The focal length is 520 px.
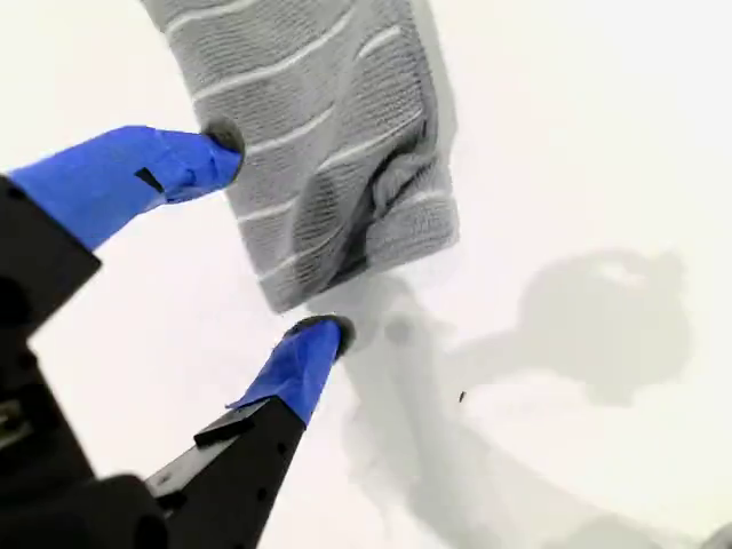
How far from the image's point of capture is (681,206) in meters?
0.164

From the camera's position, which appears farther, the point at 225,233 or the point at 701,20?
the point at 225,233

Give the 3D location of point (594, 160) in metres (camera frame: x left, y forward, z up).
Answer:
(-0.072, 0.168, 0.037)

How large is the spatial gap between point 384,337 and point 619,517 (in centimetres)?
10.9

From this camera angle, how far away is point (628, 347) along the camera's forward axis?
18.1 centimetres

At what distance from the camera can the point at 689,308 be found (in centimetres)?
17.1

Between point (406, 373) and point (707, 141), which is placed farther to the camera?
point (406, 373)

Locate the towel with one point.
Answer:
[333, 127]

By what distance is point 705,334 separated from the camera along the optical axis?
16.9 centimetres

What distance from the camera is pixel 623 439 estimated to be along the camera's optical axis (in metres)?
0.187

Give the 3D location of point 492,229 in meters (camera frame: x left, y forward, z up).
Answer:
(-0.044, 0.186, 0.016)

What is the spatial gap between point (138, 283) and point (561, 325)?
179mm

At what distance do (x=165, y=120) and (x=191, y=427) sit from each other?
14.3 centimetres

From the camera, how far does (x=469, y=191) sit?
0.605 ft

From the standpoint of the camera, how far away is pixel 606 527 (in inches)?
7.61

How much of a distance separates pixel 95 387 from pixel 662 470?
0.252m

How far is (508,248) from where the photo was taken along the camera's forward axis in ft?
0.612
